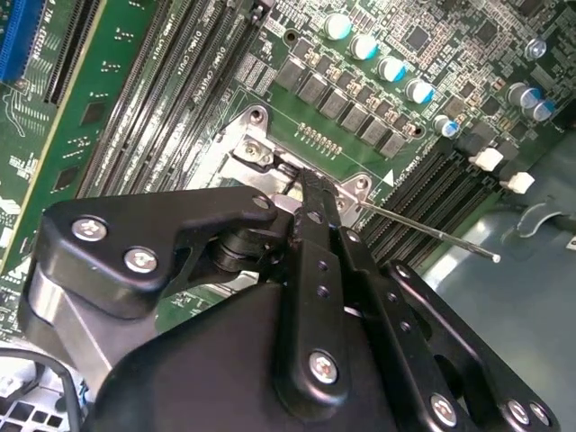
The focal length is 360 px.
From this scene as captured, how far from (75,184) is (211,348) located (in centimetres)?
11.8

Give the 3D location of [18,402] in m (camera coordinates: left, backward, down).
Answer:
(0.180, -0.238, 0.127)

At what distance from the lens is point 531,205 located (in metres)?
0.156

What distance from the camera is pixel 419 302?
10.7 cm

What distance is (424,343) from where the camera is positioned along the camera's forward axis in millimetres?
82

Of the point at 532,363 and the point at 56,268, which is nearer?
the point at 56,268

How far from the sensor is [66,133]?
0.119 meters

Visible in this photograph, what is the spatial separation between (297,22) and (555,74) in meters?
0.106

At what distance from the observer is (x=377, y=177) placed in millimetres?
161

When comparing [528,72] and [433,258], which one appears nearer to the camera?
[528,72]

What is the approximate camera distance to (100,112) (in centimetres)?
13.0

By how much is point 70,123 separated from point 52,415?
9.02 inches

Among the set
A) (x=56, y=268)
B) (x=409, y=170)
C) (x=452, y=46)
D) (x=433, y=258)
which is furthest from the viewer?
(x=433, y=258)

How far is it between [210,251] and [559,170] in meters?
0.150

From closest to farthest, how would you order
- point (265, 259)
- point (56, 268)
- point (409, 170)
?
point (56, 268) < point (265, 259) < point (409, 170)

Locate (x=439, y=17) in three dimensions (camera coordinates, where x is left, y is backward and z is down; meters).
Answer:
(-0.057, -0.131, -0.073)

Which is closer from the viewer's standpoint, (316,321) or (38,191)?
(316,321)

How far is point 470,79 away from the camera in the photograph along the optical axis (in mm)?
142

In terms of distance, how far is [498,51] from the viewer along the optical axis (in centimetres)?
13.7

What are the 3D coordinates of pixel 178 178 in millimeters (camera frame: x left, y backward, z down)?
(47, -156, -16)

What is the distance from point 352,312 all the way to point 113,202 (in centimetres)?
6.4

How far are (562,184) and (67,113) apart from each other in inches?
7.50

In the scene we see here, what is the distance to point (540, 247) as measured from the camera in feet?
0.483
